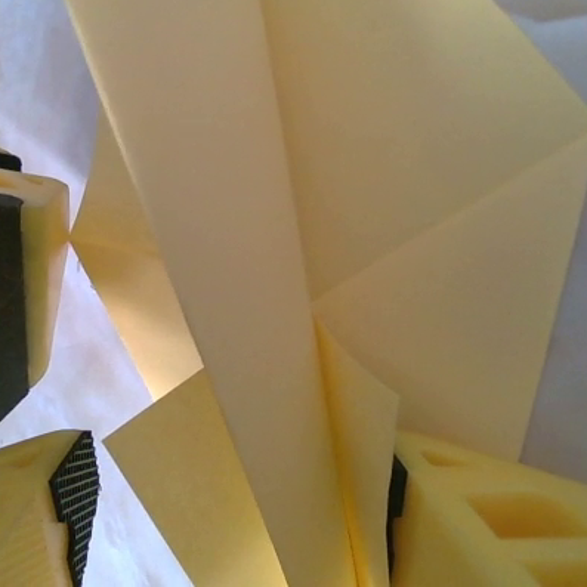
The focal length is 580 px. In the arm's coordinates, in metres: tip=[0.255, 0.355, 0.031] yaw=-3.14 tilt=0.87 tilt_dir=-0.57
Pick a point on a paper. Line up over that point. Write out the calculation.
Paper: pixel (175, 454)
Going straight down, the gripper lands at: (234, 456)
Error right in the image ≈ -0.013 m
Error up in the image ≈ -0.003 m
Image right, in the arm's axes = (cos(yaw), sin(yaw)) = (cos(-3.14), sin(-3.14)) = (-1.000, -0.002)
Image up, in the arm's axes = (-sin(yaw), cos(yaw)) = (0.002, -1.000)
Move = error right × image right + error up × image up = -0.013 × (-1.000, -0.002) + (-0.003) × (0.002, -1.000) = (0.013, 0.003) m
Target = tip + move = (0.255, 0.355) + (0.013, 0.003) = (0.268, 0.358) m
Distance to move = √(0.013² + 0.003²) = 0.013 m
Lined up before the move (within 0.02 m)? 0.013 < 0.02, so yes
